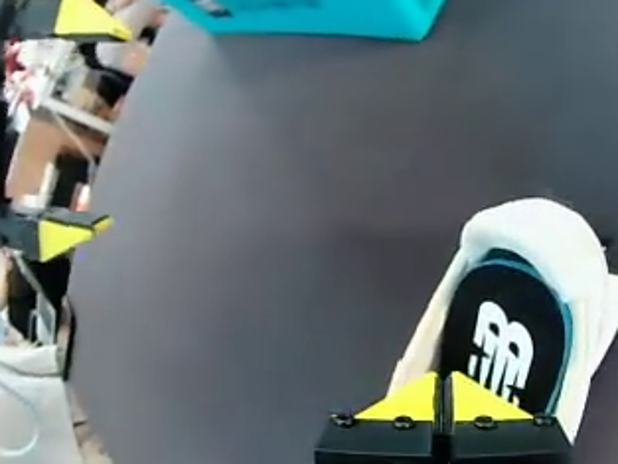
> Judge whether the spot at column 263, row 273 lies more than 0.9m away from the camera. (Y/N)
N
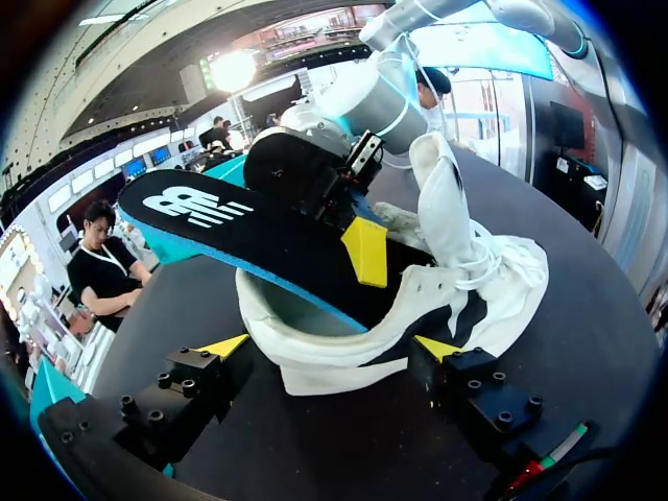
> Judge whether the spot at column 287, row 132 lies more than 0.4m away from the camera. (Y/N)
N
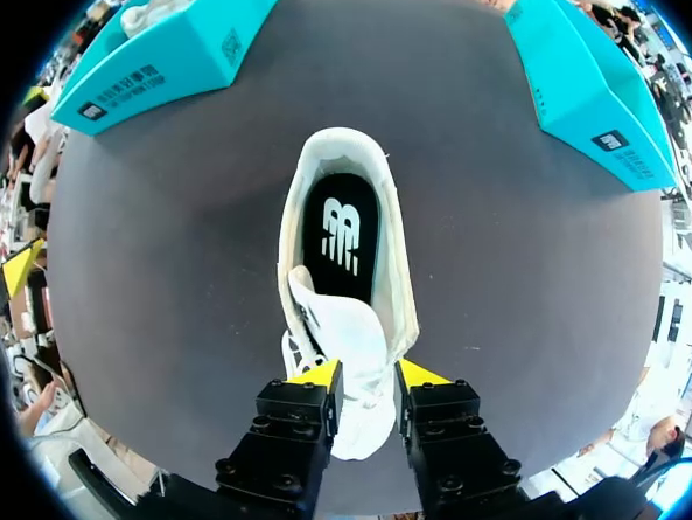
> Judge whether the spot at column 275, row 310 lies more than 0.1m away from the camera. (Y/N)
Y
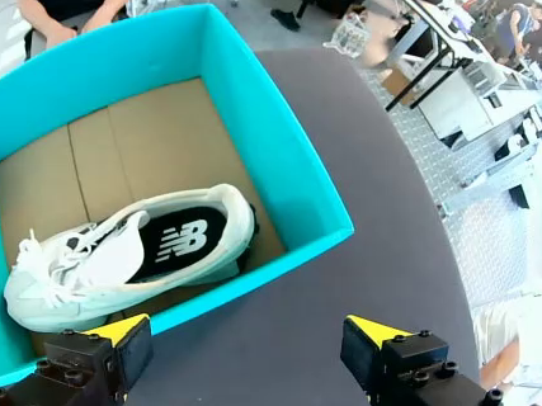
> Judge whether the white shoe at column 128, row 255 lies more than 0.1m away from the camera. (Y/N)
Y
